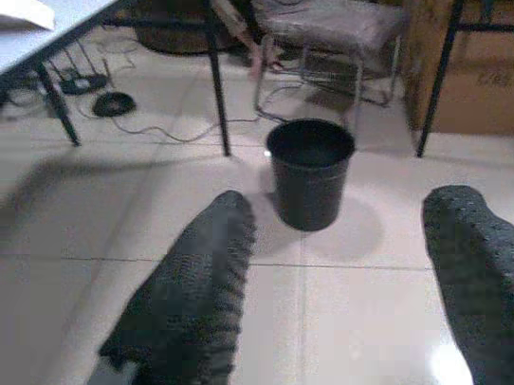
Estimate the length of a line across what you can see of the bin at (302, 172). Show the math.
True size ≈ 19.8 cm
Opposite edges: (272, 165), (344, 183)
Apparent size = √((344 - 272)² + (183 - 165)²) = 74 px
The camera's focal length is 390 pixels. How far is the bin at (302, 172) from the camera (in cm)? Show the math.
Depth = focal length · true size / apparent size = 390 · 19.8 / 74 = 104.4 cm
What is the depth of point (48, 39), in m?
0.45
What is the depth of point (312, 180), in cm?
98.6
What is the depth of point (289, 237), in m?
1.12
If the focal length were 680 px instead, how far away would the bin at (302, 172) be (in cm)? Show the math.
Depth = focal length · true size / apparent size = 680 · 19.8 / 74 = 181.9 cm
